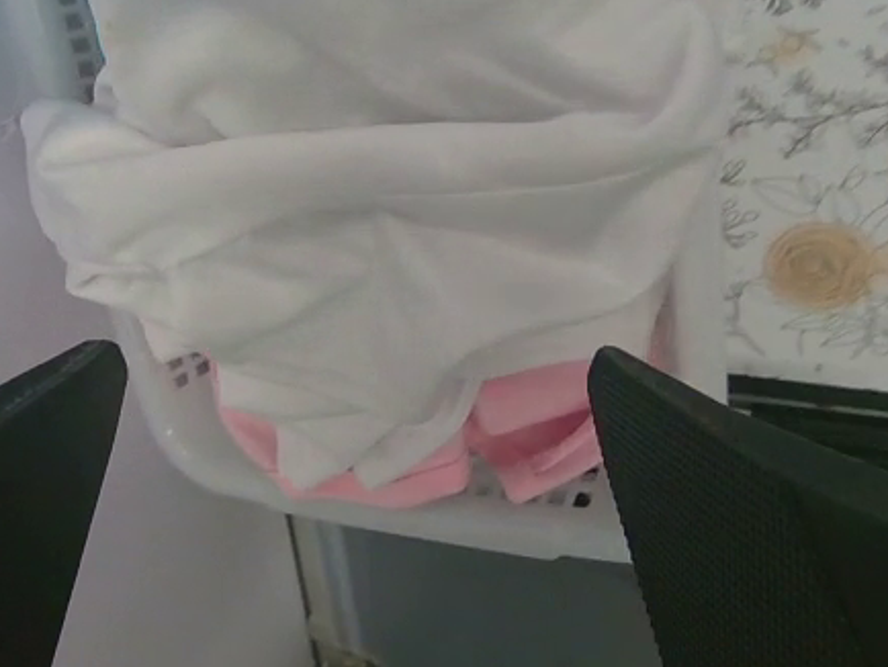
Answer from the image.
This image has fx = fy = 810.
the white cloth @ (x=389, y=162) distance along gripper axis: 0.08 meters
TCP lateral offset to the white cloth @ (x=389, y=162): 0.01 meters right
